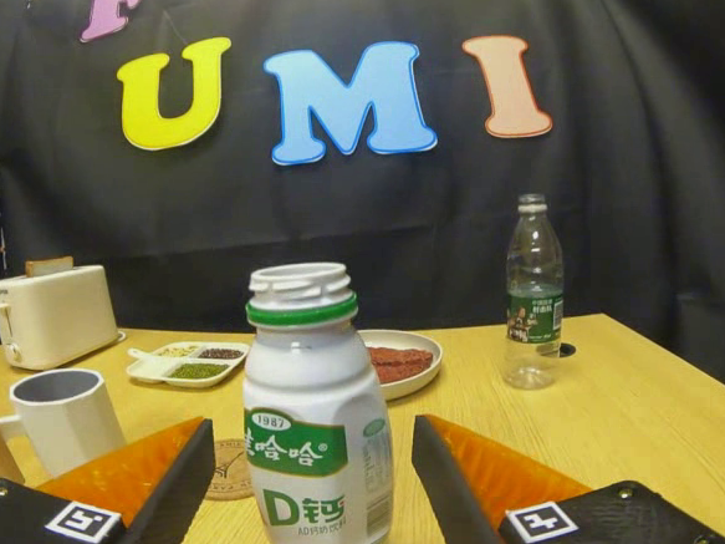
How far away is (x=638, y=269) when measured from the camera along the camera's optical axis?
2.511ft

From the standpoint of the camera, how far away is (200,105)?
2.920 feet

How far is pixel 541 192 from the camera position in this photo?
33.61 inches

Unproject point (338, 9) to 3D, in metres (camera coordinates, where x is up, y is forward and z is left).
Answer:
(0.765, 0.835, 0.040)

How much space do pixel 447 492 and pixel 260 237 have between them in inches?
33.91

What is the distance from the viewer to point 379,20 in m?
0.833

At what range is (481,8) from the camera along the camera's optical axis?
31.86 inches

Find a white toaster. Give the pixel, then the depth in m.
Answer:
(54,311), 0.526 m

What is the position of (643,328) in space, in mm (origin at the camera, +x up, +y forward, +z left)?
(-146, 751, -636)

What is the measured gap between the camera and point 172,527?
83mm

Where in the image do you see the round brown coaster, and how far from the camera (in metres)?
(229, 468), 0.281 metres

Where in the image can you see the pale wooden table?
(636, 422)

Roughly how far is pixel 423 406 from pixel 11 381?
596mm

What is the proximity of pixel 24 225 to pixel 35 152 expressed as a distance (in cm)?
27.1

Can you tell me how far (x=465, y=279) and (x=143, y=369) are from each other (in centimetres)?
67.3

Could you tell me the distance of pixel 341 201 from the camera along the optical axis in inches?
34.93

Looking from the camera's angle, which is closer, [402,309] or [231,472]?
[231,472]

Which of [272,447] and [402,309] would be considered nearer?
[272,447]

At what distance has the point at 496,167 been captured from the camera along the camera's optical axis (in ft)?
2.809

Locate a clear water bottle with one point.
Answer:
(534,299)
